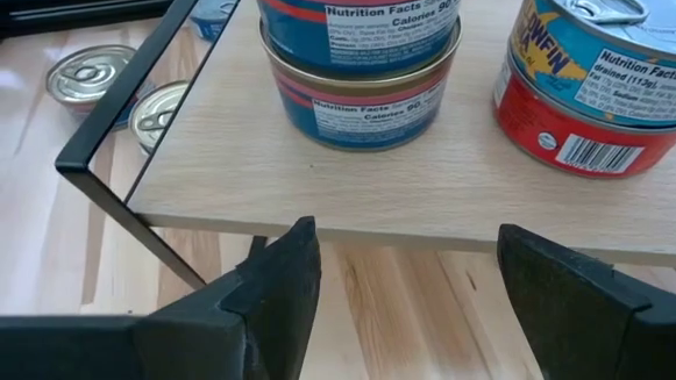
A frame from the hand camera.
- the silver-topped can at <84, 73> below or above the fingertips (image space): above
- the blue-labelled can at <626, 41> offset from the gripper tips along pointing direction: 0.03 m
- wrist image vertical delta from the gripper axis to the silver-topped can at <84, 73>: up: 0.02 m
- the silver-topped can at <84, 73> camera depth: 0.36 m
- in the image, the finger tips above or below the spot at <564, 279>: above
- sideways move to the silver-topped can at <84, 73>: left: 0.29 m
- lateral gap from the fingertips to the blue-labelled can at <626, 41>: right: 0.07 m
